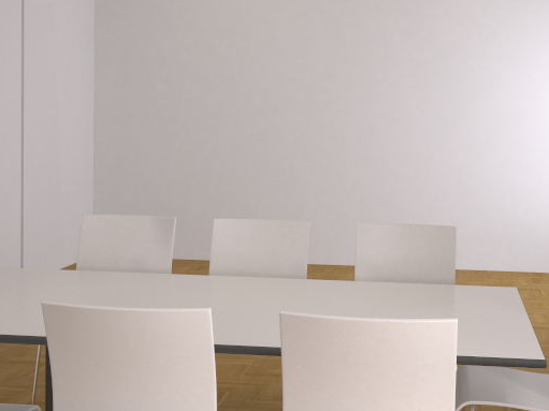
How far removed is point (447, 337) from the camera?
2.50 meters

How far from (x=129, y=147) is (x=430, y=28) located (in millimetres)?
3094

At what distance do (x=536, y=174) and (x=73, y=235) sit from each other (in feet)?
14.1

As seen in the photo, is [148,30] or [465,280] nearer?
[465,280]

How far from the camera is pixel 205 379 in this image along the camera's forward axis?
2681 mm

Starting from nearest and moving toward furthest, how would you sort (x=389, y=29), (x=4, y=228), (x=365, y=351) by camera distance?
(x=365, y=351), (x=4, y=228), (x=389, y=29)

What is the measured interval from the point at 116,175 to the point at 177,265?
1.13 m

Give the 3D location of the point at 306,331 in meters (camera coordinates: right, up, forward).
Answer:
(0.09, -0.33, 2.55)

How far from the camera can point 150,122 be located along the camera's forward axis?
9.24m

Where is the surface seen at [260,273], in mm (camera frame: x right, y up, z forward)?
(-64, -323, 4613)

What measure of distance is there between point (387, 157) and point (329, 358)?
6.42 metres

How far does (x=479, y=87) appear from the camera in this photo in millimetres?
8642

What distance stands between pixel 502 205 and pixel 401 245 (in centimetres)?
445

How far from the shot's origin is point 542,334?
20.6 ft

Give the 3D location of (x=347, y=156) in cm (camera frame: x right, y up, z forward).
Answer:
(69, 47, 893)

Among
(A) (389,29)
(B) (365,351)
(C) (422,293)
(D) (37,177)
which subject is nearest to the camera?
(B) (365,351)

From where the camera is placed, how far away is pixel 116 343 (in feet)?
8.71

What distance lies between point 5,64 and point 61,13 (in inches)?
48.3

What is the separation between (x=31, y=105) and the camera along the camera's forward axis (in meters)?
7.97

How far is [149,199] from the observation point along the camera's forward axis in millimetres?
9314

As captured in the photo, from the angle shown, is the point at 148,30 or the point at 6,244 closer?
the point at 6,244

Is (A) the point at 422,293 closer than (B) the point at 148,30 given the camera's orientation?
Yes

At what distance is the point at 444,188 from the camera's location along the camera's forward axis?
880cm
